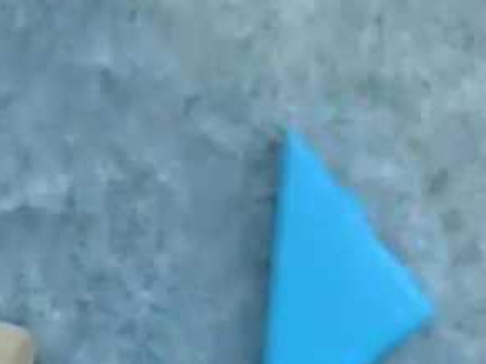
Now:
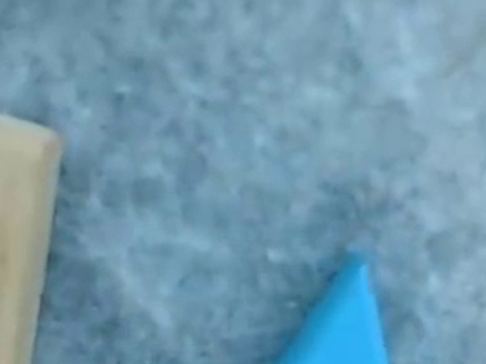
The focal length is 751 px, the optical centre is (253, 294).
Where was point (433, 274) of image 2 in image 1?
out of view
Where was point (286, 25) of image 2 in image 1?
[222, 246]
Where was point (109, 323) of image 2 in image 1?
out of view
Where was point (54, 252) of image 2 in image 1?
out of view
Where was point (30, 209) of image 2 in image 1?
out of view
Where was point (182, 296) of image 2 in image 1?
out of view
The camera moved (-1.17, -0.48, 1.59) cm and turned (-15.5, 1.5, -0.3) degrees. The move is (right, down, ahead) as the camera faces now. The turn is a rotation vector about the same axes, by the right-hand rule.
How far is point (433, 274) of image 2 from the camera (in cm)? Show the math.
Same point in image 1: out of view, so can't triangulate
Depth by eye ~ 10.7 cm
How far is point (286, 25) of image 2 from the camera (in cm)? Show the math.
Same point in image 1: (222, 246)
Lens distortion: small
Without the rotation = (222, 246) rotated by (15.5, -1.5, 0.3) degrees = (201, 33)
Shift in x = 201 - 286 = -85 px
Pixels from centre = 201 - 253 = -52 px
Depth = (focal length * move right - pixels from centre * move ahead) / shift = (751 * (-1.17) - (-52) * 1.59) / (-85) = (-878.67 - (-82.68)) / (-85) = -795.99 / (-85) = 9.4 cm
